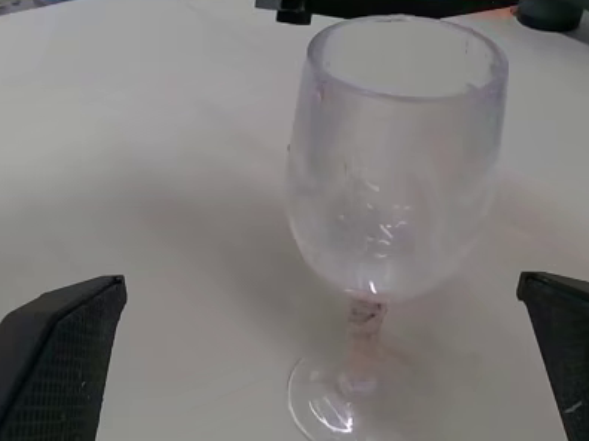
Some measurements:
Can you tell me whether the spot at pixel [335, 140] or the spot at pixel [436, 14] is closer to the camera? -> Of the spot at pixel [335, 140] and the spot at pixel [436, 14], the camera is closer to the spot at pixel [335, 140].
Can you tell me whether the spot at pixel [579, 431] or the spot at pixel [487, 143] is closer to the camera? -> Of the spot at pixel [579, 431] and the spot at pixel [487, 143], the camera is closer to the spot at pixel [579, 431].
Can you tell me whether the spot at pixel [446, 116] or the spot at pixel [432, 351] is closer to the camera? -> Of the spot at pixel [446, 116] and the spot at pixel [432, 351], the camera is closer to the spot at pixel [446, 116].
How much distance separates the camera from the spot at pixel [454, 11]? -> The spot at pixel [454, 11] has a depth from the camera of 21.9 cm.
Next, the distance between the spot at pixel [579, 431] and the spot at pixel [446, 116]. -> As the crow flies, the spot at pixel [579, 431] to the spot at pixel [446, 116] is 10.5 cm.
